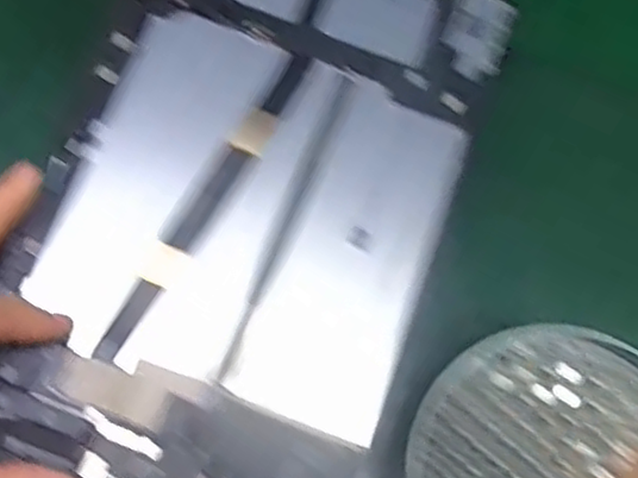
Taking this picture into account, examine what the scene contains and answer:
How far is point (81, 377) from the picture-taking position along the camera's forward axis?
271 mm

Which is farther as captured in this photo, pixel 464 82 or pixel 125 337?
pixel 464 82

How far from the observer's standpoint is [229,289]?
0.29 metres

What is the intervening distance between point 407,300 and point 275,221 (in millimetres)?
57

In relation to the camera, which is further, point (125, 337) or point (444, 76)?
point (444, 76)

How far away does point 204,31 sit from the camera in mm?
314

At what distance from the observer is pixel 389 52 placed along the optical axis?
32.2 centimetres

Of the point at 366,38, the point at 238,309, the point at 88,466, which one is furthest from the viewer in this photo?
the point at 366,38

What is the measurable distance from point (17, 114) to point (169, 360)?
16.1 cm

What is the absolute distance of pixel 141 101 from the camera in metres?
0.30

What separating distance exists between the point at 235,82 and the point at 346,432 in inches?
5.56

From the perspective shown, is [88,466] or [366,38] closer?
[88,466]

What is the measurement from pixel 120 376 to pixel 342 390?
8.0 centimetres

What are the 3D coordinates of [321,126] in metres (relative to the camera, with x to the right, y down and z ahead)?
(0.001, -0.044, 0.309)

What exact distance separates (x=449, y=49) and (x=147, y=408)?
18.5 centimetres

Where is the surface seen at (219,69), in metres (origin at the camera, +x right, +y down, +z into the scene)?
(-0.040, -0.068, 0.312)

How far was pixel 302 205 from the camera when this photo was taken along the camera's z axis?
0.984 feet

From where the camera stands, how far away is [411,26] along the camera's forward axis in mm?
326

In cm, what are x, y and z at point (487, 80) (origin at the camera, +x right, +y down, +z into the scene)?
(6.7, -6.4, 32.8)

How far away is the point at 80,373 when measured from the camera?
0.27 meters

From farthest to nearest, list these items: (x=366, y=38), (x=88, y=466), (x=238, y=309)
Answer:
(x=366, y=38) > (x=238, y=309) > (x=88, y=466)

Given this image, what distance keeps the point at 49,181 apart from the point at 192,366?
0.09 m

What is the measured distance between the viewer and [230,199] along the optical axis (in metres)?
0.30
